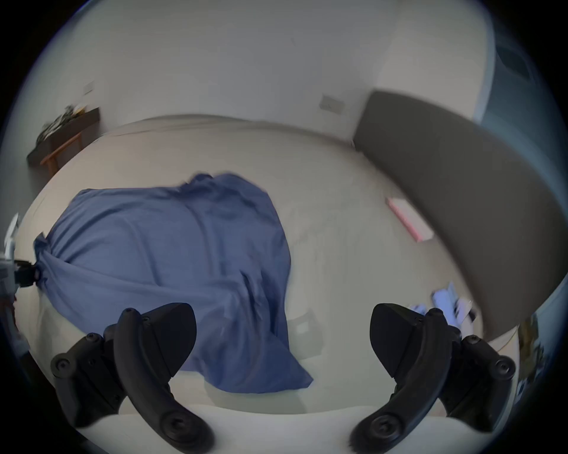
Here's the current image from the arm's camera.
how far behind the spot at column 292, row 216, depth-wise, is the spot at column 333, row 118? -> Around 67.5 cm deeper.
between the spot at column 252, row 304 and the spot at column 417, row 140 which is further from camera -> Probably the spot at column 417, row 140.
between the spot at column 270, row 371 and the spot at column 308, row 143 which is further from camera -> It's the spot at column 308, row 143.
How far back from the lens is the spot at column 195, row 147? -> Approximately 55.0 cm.
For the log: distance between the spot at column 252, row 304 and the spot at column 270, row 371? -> Best guess: 10.1 cm.
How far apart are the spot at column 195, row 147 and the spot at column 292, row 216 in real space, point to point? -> About 49.3 cm.
